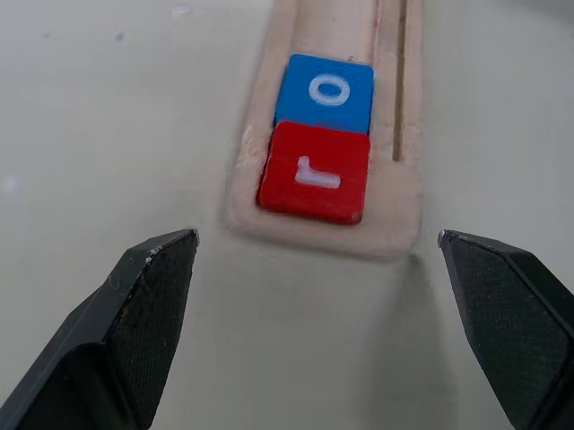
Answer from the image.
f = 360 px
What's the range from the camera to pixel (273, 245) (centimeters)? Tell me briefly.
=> Estimated at 10.4 centimeters.
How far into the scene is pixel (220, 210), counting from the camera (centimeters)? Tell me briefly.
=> Pixel (220, 210) sits about 10.7 centimeters away.
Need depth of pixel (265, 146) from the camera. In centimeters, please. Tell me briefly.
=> I'd say 11.5 centimeters.
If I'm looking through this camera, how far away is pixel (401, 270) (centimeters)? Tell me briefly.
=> That's 10.3 centimeters.
